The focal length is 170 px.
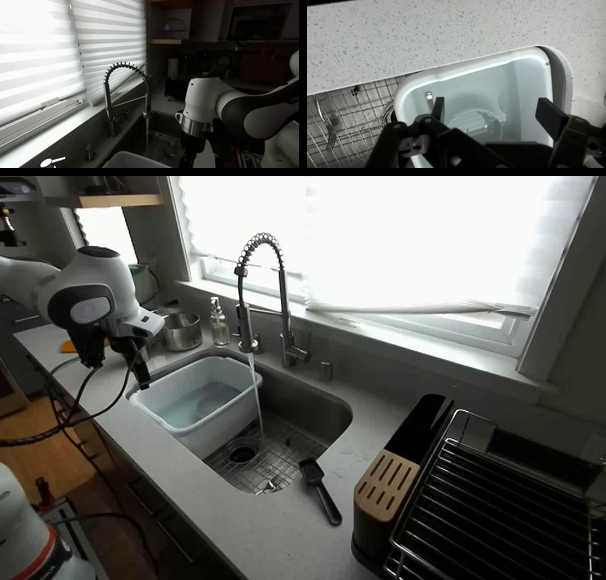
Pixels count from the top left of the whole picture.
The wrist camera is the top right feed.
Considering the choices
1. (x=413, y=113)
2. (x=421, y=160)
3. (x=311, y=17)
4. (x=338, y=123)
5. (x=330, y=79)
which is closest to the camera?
(x=311, y=17)

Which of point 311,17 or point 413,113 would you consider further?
point 413,113

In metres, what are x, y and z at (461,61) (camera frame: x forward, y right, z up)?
(0.259, 0.005, 0.034)

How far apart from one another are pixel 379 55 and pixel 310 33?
7.5 centimetres

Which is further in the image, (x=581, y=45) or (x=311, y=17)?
(x=581, y=45)

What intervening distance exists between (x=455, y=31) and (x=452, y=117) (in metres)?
0.33

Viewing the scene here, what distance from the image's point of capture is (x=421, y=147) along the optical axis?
0.379 ft

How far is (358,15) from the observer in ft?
0.67

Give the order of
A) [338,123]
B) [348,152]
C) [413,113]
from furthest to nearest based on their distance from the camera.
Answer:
[348,152]
[338,123]
[413,113]

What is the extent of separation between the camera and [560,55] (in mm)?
305

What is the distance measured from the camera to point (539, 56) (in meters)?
0.30

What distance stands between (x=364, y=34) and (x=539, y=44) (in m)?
0.26

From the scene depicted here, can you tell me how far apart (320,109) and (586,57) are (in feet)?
2.04

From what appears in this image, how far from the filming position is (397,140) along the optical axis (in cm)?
9.4

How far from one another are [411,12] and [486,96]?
0.36m

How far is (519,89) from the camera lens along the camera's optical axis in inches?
18.77

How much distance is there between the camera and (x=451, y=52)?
24.7 centimetres

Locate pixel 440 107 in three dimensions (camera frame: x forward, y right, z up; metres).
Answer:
(0.136, -0.013, -0.018)

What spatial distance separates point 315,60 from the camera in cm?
20.6

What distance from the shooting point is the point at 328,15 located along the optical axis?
0.20 metres

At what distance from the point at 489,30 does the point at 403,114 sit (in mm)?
200

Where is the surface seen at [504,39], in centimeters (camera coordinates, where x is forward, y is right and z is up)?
(26.3, 7.2, 6.9)

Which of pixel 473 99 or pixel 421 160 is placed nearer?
pixel 421 160
